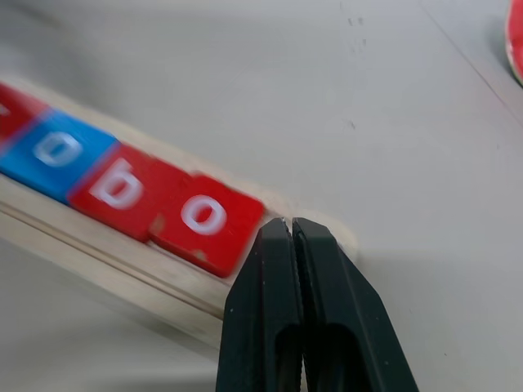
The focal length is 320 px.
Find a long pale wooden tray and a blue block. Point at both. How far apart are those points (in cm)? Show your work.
Long pale wooden tray: pixel (151, 278), depth ≈ 10.4 cm
Blue block: pixel (57, 151), depth ≈ 11.5 cm
Offset in the image plane ≈ 5.7 cm
Depth offset = 11.5 − 10.4 = 1.1 cm
Total distance = √(offset in the image plane² + depth offset²) = √(5.7² + 1.1²) = 5.8 cm
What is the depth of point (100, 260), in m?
0.10
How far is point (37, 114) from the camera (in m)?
0.12
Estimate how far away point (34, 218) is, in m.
0.11
